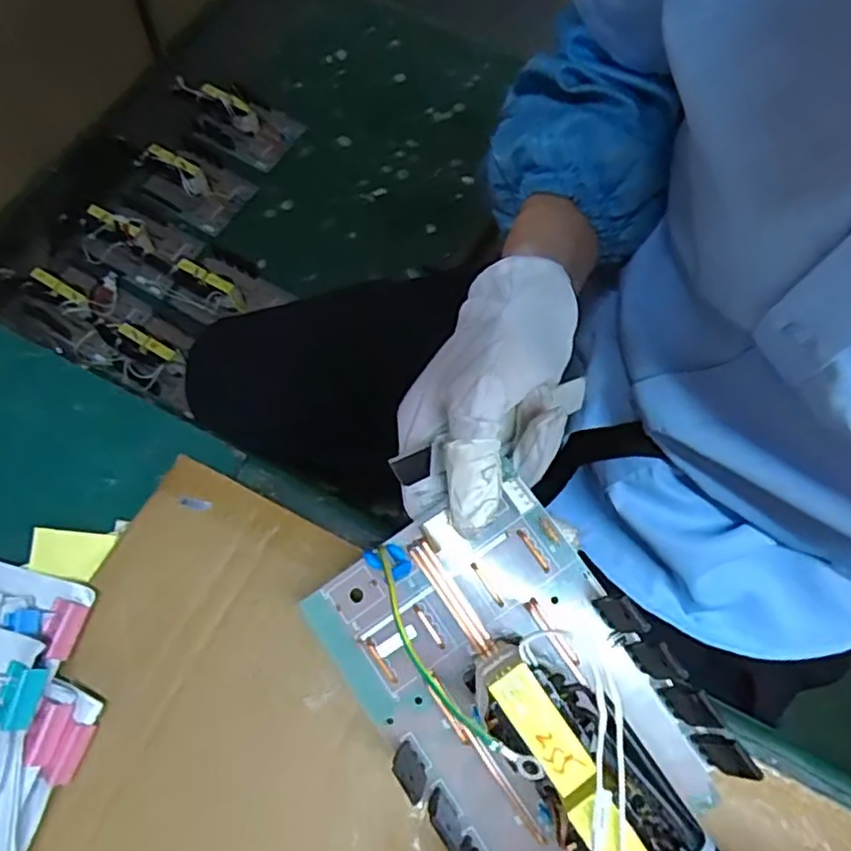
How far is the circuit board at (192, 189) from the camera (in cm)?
99.9
